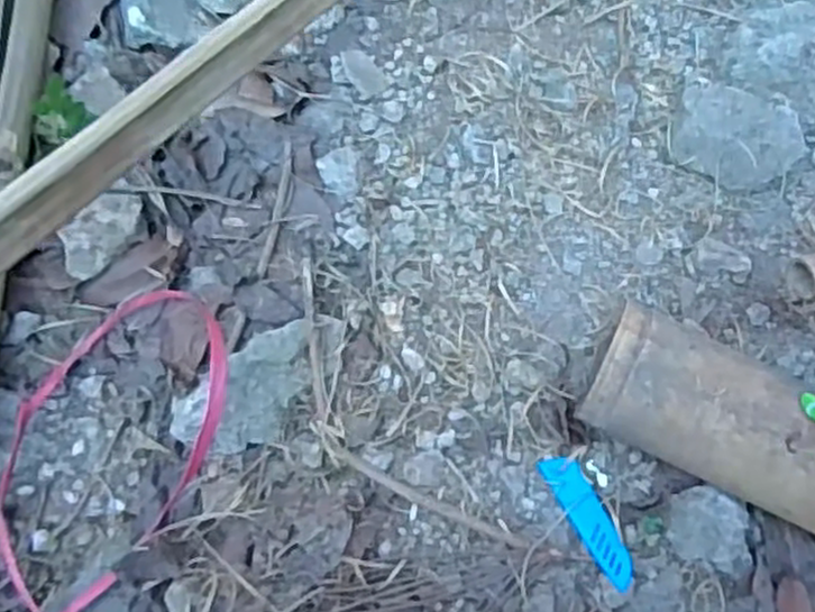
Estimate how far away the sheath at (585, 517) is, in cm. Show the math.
Endpoints: (548, 458), (630, 590)
True size: about 10.9 cm
Size in pixels = sqrt((630 - 548)^2 + (590 - 458)^2) = 155 px
Focal length: about 830 px
Distance = focal length * true size / size in pixels = 830 * 10.9 / 155 = 58.4 cm
